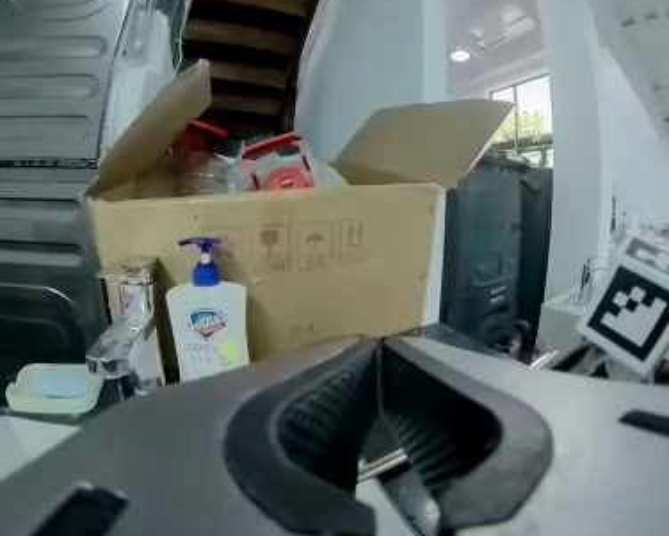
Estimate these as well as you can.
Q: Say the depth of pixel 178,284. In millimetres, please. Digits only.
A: 339
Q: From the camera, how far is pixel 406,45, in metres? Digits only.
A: 0.650
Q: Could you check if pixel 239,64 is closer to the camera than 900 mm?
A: no
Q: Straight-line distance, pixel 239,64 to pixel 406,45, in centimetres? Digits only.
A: 144.5
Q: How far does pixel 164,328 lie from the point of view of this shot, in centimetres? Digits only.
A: 33.4
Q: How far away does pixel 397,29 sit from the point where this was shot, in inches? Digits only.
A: 26.6
